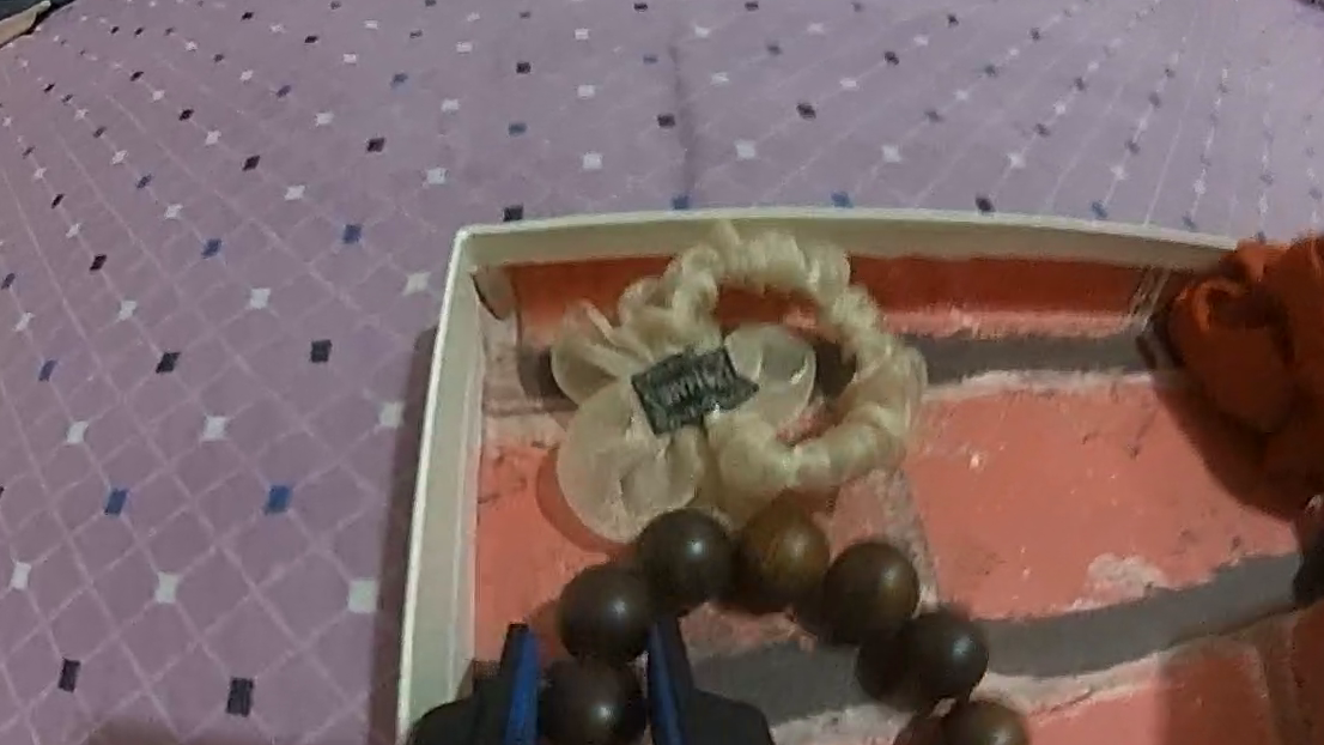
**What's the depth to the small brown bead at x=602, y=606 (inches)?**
5.1 in.

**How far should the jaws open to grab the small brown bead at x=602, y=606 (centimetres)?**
1.7 cm.

